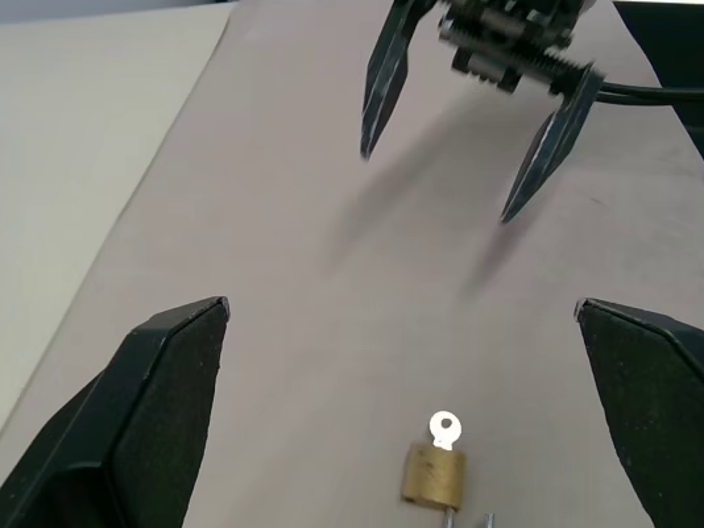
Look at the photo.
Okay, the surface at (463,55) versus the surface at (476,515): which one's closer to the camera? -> surface at (476,515)
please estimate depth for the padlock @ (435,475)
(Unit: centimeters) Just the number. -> 19.9
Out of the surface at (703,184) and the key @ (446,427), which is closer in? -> key @ (446,427)
